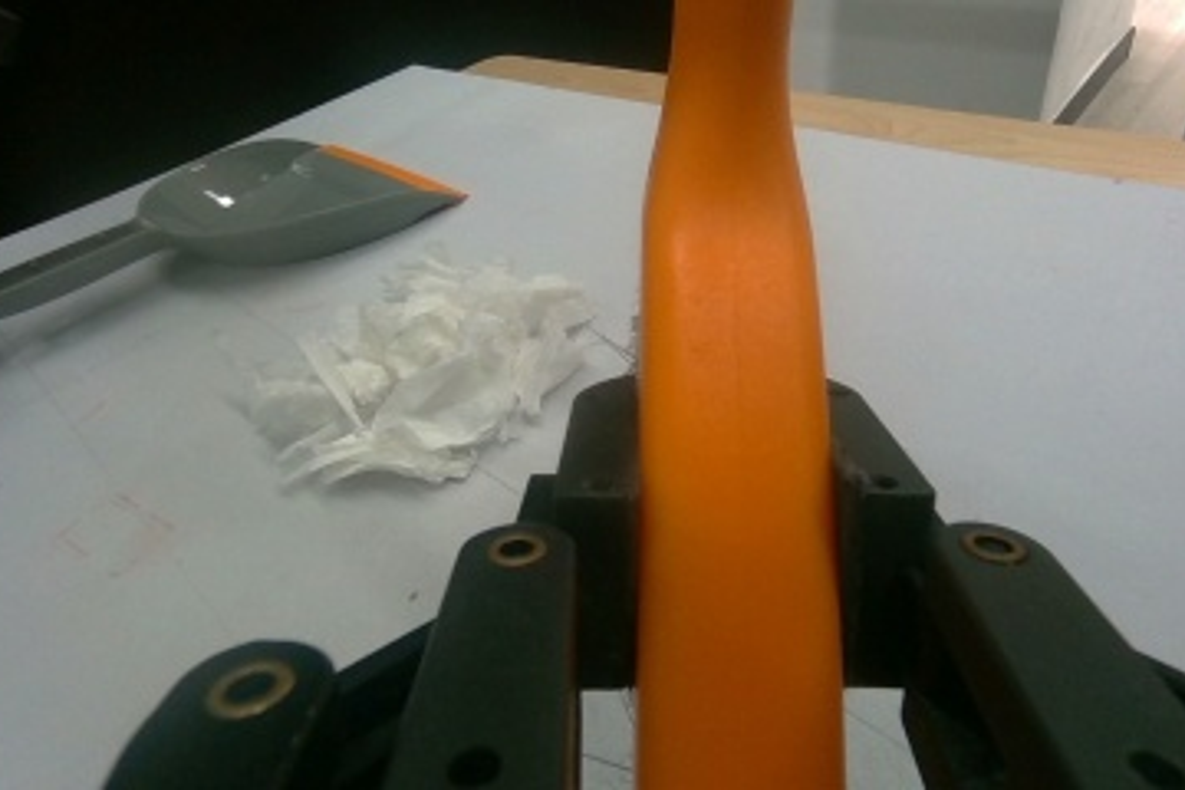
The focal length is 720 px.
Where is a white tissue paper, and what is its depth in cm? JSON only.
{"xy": [436, 360], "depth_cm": 27.3}
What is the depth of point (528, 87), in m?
0.573
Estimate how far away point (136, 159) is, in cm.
66.7
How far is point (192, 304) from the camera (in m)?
0.384
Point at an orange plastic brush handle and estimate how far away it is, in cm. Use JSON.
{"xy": [738, 561], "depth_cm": 7.6}
